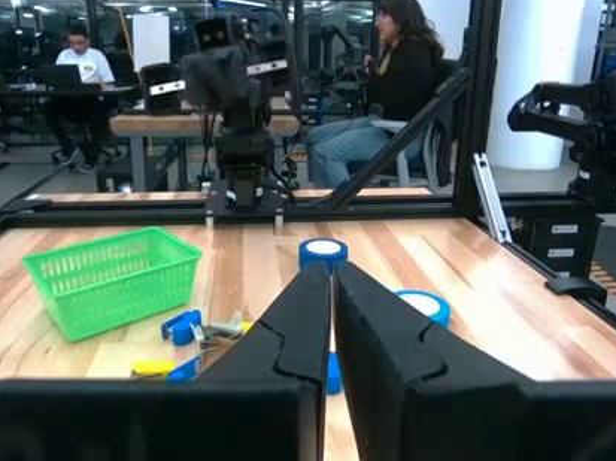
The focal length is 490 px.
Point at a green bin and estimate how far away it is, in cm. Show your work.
Location: (114, 284)
Opposite edges: (44, 299), (196, 264)
Apparent size = sqrt((196 - 44)**2 + (299 - 264)**2) = 156 px
Physical size ~ 14.3 cm
Depth = focal length * physical size / apparent size = 490 * 14.3 / 156 = 44.9 cm
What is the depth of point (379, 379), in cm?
7.1
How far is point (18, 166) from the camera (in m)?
4.39
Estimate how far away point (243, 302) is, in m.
0.52
